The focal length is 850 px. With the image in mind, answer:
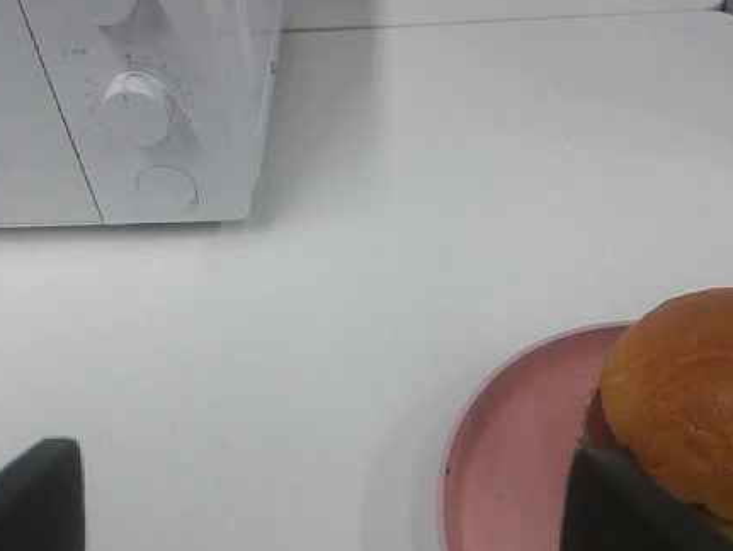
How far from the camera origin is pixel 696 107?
1.925ft

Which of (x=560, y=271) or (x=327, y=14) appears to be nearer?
(x=560, y=271)

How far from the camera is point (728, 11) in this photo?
0.688 m

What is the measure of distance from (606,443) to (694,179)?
0.252m

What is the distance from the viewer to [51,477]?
10.1cm

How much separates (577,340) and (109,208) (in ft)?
0.912

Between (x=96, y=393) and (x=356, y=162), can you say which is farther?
(x=356, y=162)

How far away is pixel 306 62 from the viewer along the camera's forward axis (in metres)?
0.652

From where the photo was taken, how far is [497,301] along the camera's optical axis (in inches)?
18.81

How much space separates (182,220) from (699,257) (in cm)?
30.1

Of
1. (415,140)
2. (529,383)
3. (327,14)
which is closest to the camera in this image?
(529,383)

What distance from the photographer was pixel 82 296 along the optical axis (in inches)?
19.60

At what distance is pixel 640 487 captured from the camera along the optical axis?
0.355 feet

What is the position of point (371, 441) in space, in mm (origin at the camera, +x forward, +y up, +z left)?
(419, -82, -2)

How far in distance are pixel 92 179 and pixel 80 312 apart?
77 mm

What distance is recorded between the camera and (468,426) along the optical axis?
1.327 feet

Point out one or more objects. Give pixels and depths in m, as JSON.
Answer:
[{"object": "burger", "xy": [730, 405], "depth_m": 0.298}, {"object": "pink plate", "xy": [500, 500], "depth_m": 0.392}]

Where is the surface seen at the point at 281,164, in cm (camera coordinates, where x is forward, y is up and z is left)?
(57.1, 7.5, 5.7)
